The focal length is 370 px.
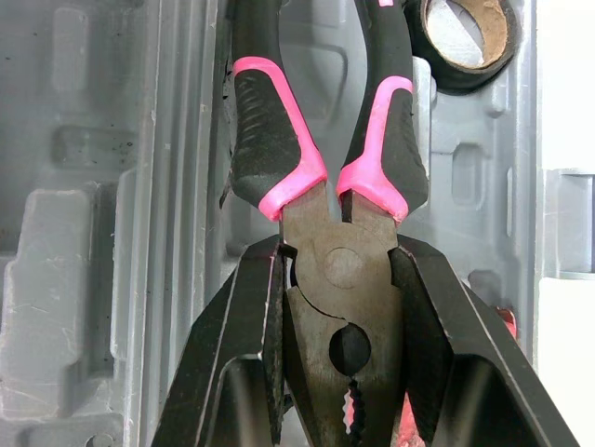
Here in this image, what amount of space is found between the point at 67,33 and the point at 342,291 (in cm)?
10.9

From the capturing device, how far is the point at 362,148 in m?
0.088

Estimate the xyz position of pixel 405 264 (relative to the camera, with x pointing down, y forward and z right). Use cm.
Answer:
(0.8, 7.7, 2.3)

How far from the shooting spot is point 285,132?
86 mm

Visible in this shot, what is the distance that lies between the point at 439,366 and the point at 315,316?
0.97 inches

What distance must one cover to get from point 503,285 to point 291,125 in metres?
0.104

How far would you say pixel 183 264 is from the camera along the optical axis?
0.346 feet

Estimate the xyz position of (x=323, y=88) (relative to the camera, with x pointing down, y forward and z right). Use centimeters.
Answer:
(-4.6, 12.3, 0.8)

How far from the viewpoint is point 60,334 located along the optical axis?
0.102 meters

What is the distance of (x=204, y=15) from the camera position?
4.18 inches

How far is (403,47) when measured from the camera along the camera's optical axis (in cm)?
10.1

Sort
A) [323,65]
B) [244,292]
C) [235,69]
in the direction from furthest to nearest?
[323,65] → [235,69] → [244,292]

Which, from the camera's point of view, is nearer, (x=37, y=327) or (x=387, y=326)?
(x=387, y=326)

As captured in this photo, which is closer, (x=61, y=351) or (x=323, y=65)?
(x=61, y=351)

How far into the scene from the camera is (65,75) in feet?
0.349

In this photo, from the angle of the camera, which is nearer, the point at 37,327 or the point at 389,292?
the point at 389,292

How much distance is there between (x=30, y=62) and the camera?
4.11 inches

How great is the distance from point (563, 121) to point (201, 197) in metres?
0.143

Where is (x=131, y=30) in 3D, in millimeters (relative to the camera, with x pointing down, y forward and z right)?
(-59, 110, -51)

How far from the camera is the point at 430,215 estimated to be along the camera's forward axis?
0.131 meters

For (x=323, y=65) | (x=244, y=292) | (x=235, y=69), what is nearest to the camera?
(x=244, y=292)

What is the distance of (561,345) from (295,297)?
0.141 meters
